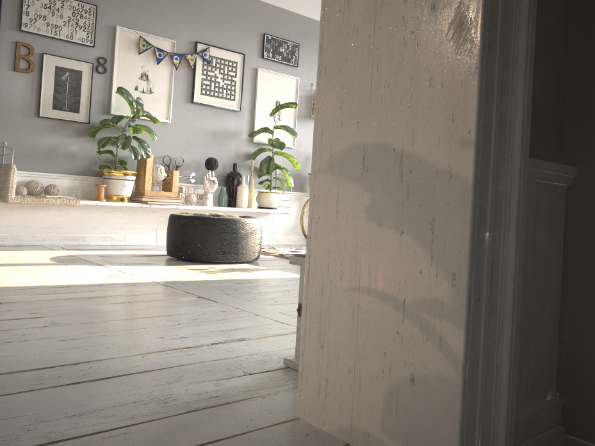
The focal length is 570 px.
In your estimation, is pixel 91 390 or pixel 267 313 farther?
pixel 267 313

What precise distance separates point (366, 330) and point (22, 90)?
4.35 meters

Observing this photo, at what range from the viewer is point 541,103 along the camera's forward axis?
1.19 m

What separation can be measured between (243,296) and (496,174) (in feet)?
6.56

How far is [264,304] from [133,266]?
1.37 metres

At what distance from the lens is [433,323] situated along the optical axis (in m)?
1.02

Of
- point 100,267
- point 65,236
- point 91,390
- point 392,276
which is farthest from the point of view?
point 65,236

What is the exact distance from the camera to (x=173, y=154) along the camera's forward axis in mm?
5460

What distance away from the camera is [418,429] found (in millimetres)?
1038

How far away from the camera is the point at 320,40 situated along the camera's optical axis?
4.14 ft

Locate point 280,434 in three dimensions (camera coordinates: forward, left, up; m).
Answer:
(1.20, 0.04, -0.43)

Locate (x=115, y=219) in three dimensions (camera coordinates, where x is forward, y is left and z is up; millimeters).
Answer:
(5141, 1636, 34)

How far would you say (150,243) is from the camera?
211 inches

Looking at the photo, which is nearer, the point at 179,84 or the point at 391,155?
the point at 391,155

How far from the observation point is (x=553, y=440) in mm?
1234

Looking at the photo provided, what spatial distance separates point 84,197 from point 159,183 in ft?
2.50

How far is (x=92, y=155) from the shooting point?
4966 millimetres

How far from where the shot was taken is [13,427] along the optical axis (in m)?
1.15

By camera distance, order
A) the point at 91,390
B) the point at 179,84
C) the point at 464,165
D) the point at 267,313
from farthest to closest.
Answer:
1. the point at 179,84
2. the point at 267,313
3. the point at 91,390
4. the point at 464,165

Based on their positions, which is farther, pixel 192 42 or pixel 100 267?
pixel 192 42

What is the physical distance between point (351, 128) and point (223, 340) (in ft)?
3.34

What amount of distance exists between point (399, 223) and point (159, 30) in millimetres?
4809

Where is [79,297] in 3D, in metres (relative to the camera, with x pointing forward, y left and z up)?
(2.54, 0.96, -0.33)
